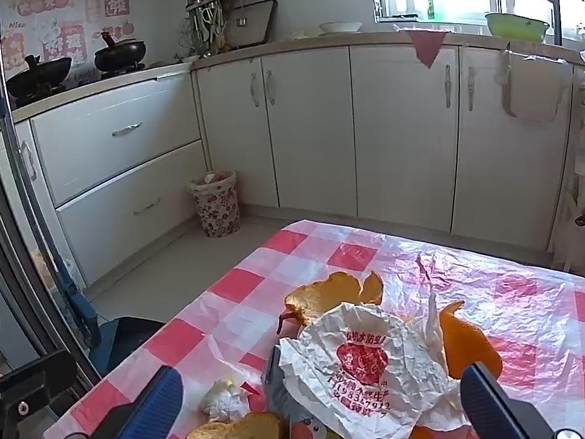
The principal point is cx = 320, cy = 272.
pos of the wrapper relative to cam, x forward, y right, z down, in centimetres [25.6, 3.4, 7.8]
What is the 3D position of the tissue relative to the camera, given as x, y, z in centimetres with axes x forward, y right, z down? [26.6, -8.2, 10.3]
